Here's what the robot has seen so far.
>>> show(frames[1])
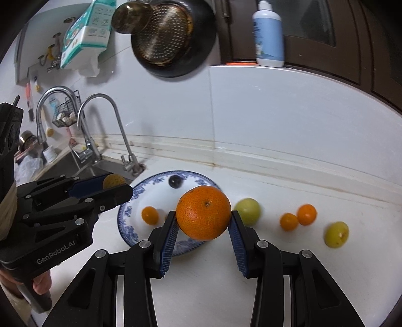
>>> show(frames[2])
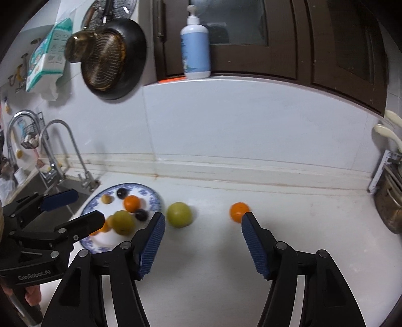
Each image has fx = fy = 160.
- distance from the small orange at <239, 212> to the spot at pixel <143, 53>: 38.4 cm
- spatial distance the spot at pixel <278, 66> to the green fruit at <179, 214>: 39.6 cm
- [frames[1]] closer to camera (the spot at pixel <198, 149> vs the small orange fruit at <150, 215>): the small orange fruit at <150, 215>
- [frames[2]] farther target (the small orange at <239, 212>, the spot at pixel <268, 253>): the small orange at <239, 212>
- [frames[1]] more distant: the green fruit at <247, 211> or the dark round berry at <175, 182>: the dark round berry
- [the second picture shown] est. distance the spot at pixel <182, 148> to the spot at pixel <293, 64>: 35.7 cm
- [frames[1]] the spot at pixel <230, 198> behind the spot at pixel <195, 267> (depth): 11.0 cm
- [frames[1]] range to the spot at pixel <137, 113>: 42.7 cm
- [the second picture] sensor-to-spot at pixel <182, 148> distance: 38.3 cm
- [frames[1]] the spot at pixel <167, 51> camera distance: 23.9 cm
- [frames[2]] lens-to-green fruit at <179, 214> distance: 27.0 cm
